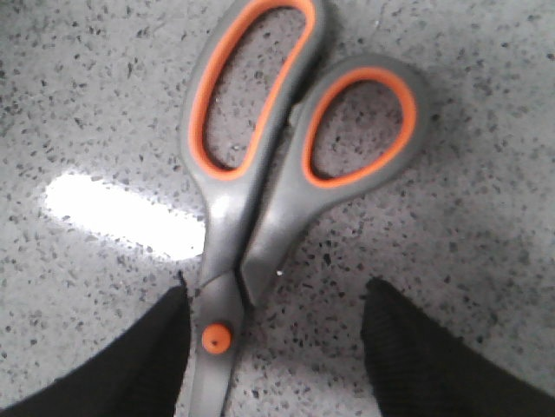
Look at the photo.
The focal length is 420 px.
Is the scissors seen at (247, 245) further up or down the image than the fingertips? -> up
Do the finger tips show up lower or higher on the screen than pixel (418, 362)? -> higher
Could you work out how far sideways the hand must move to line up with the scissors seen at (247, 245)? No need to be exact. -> left: 1 cm
